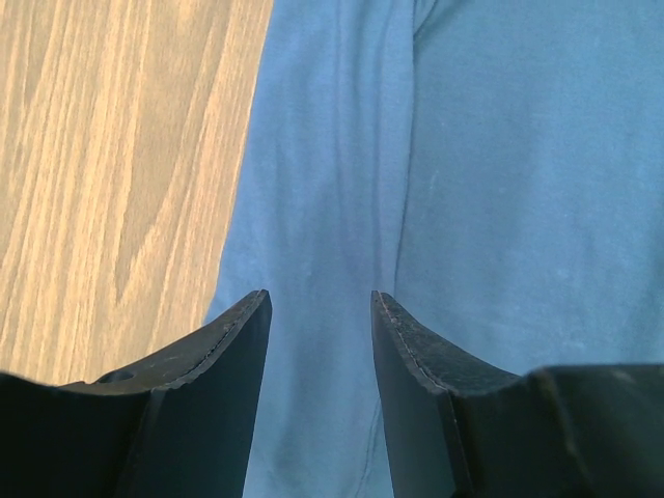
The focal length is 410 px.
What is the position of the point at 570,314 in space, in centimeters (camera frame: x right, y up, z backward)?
(11.8, -3.0, -20.2)

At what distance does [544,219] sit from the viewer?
0.204 metres

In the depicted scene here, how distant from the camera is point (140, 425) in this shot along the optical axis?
0.054 metres

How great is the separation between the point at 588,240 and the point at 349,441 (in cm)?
16.3

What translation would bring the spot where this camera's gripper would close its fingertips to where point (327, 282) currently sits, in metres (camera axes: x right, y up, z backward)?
(0.002, 0.001, -0.073)

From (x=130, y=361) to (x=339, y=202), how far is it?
160 mm

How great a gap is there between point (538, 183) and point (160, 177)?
0.212 m

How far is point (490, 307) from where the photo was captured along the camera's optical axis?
0.684 feet

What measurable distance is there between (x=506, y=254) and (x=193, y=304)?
0.579 feet

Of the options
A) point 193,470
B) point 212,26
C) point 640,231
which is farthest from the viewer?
point 212,26

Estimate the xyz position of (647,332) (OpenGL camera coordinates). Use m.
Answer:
(0.153, -0.038, -0.196)

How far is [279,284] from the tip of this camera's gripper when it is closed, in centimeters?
8.2

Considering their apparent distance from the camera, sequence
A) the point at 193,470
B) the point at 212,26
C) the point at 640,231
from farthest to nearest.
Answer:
the point at 212,26
the point at 640,231
the point at 193,470

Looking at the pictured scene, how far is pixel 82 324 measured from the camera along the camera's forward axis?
0.251m

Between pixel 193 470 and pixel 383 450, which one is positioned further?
pixel 383 450

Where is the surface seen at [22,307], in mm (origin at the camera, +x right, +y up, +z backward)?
(-202, -34, -259)

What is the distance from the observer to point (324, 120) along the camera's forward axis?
0.223 metres

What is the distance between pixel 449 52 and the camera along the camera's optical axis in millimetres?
212

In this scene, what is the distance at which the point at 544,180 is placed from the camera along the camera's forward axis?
8.04 inches

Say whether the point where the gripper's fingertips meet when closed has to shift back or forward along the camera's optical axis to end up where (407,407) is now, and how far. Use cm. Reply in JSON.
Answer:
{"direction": "back", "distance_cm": 6.6}

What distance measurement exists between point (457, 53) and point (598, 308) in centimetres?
14.9

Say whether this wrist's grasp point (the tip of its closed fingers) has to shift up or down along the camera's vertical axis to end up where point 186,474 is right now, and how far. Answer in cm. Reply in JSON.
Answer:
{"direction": "down", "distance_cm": 2.4}

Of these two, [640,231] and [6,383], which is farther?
[640,231]

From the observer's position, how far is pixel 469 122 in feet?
0.690

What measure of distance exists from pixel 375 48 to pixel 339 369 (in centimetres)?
17.6

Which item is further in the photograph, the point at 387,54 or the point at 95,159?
the point at 95,159

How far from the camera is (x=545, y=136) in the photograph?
20.4 cm
